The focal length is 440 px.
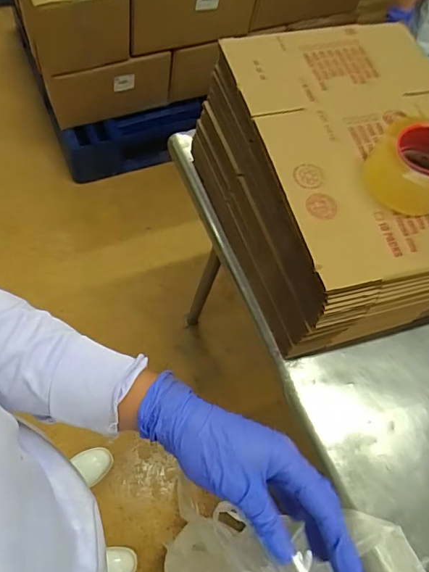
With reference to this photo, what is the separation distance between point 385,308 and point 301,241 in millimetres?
149

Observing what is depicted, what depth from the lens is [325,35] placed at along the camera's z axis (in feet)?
2.476

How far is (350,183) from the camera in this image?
625 mm

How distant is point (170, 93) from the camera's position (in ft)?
5.313

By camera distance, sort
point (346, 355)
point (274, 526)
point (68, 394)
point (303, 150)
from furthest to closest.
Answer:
point (346, 355) > point (303, 150) > point (68, 394) > point (274, 526)

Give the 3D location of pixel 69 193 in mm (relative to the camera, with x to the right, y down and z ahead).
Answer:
(-560, -346, 1669)

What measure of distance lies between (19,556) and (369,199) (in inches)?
22.15

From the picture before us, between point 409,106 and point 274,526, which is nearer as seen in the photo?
point 274,526

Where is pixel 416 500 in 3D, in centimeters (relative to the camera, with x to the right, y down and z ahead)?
(27.2, 30.0, 63.1)

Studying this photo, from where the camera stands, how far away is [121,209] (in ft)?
5.267

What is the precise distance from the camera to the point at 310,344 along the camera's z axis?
675mm

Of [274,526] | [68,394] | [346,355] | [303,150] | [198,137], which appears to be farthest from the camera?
[198,137]

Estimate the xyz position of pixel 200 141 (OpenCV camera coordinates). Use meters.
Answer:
(-0.033, -0.246, 0.812)

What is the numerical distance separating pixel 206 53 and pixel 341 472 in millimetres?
1403

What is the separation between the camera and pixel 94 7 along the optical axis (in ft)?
4.261

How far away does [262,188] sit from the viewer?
67.2 cm

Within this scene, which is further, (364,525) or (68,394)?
(364,525)

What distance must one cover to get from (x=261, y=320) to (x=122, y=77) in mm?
1146

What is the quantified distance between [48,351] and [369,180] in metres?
0.479

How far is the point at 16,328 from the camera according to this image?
12.63 inches

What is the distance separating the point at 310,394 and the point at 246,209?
29.9 centimetres

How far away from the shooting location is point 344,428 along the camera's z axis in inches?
26.23
